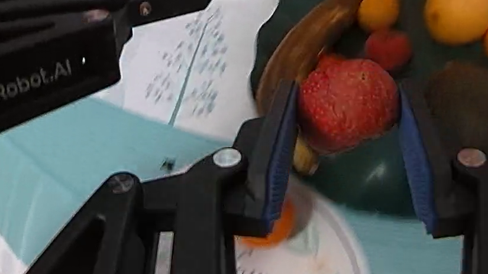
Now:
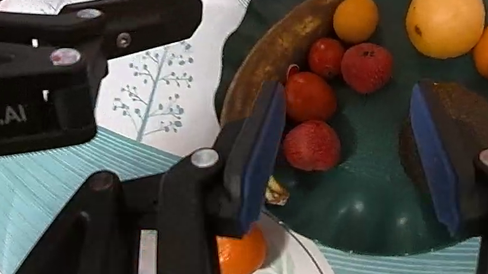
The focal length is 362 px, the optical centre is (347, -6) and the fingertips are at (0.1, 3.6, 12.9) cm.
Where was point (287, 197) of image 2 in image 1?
[317, 166]
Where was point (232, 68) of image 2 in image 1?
[265, 54]
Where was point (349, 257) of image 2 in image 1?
[373, 224]
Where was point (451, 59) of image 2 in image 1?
[463, 44]
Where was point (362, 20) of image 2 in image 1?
[384, 11]
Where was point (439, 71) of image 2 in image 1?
[452, 55]
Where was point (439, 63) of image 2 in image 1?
[452, 48]
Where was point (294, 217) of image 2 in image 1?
[323, 183]
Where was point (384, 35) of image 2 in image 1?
[404, 23]
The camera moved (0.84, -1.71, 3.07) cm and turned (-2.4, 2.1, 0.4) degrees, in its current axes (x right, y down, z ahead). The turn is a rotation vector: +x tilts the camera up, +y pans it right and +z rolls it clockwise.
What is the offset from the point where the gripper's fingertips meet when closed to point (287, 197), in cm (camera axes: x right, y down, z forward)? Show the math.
Same point in image 1: (317, 166)
Lens distortion: too large to triangulate
Depth ≈ 17.8 cm
Right of the camera ≈ -3.4 cm
Down from the camera ≈ 11.4 cm
Offset = (right, down, depth) - fingertips = (-3.4, 11.4, 17.8) - (0.1, 3.6, 12.9) = (-3.5, 7.8, 4.9) cm
Would the fingertips close on that exact spot? no
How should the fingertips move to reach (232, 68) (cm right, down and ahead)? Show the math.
Same point in image 1: (265, 54)
Lens distortion: too large to triangulate
Depth ≈ 24.7 cm
Right of the camera ≈ -8.3 cm
Down from the camera ≈ 5.3 cm
Offset = (right, down, depth) - fingertips = (-8.3, 5.3, 24.7) - (0.1, 3.6, 12.9) = (-8.4, 1.7, 11.8) cm
Would the fingertips close on that exact spot? no
